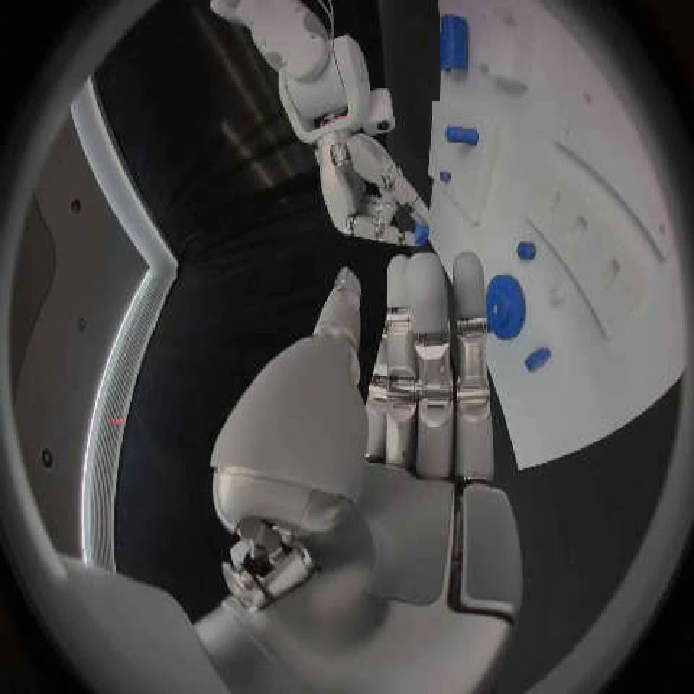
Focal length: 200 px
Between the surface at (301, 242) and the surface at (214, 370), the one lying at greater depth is the surface at (301, 242).
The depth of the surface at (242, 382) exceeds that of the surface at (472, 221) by 0.536 m.
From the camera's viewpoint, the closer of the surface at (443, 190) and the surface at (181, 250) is the surface at (443, 190).
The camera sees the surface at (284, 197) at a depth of 1.044 m.
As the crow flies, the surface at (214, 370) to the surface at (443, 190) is 0.991 m.
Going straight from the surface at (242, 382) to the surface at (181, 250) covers 1.230 m.
